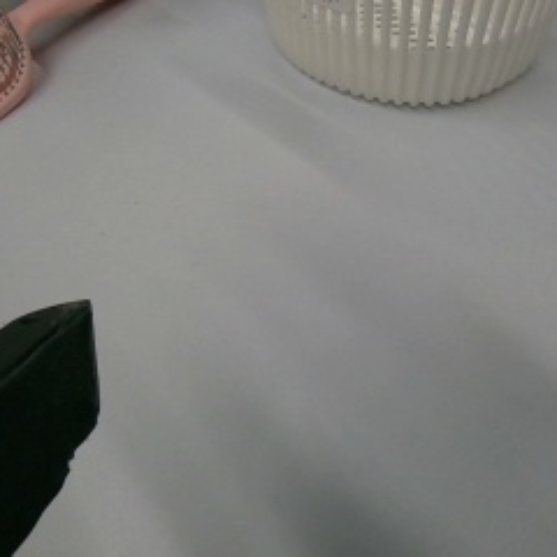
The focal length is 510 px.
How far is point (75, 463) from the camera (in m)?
0.158
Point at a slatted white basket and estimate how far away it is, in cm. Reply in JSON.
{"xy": [428, 52], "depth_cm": 21.5}
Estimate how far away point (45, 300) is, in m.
0.196
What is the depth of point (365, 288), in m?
0.186
